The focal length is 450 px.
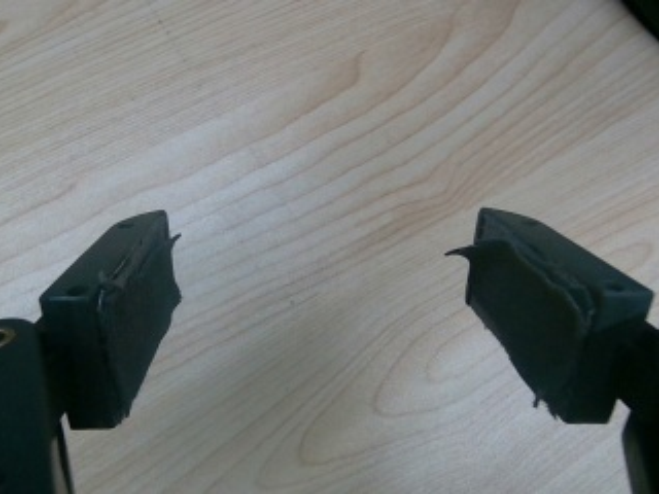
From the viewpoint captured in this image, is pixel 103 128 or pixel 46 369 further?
pixel 103 128

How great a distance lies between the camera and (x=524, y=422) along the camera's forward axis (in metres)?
0.16

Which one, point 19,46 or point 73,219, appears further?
point 19,46

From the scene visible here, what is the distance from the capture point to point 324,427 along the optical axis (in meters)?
0.15

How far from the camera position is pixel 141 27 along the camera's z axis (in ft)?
0.65

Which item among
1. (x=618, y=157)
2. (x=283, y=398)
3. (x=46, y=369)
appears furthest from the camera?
(x=618, y=157)

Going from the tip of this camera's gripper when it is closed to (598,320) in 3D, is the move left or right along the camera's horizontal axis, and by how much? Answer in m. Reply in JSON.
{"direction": "right", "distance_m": 0.046}

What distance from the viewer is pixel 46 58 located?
0.19 meters

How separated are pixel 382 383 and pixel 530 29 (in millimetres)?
179

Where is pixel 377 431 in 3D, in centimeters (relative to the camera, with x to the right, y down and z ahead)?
(1.6, 6.2, 15.3)

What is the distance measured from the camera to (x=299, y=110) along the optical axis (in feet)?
0.63

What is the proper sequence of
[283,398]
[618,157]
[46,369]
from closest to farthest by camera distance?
[46,369] → [283,398] → [618,157]

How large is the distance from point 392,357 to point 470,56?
0.463 feet

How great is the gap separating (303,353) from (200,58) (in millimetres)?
136

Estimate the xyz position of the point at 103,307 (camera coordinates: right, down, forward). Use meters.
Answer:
(-0.038, 0.010, 0.072)

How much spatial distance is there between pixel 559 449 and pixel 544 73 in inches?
6.22

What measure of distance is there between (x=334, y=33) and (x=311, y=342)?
0.460ft

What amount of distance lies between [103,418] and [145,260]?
31 mm

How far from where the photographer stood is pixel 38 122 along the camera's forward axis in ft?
0.58

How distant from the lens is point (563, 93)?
208 mm

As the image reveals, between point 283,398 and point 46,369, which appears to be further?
point 283,398

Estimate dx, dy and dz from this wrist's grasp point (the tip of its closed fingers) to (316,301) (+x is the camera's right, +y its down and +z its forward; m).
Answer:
(0.000, 0.025, 0.057)

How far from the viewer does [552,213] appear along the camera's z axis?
0.19 metres

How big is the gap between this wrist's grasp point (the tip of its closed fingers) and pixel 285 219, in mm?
68

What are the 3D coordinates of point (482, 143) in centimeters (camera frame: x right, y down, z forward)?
(6.4, -4.4, 19.5)

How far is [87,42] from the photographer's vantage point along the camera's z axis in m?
0.19

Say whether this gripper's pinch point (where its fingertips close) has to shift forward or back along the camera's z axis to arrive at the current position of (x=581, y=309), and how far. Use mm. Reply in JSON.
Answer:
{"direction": "back", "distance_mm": 34}
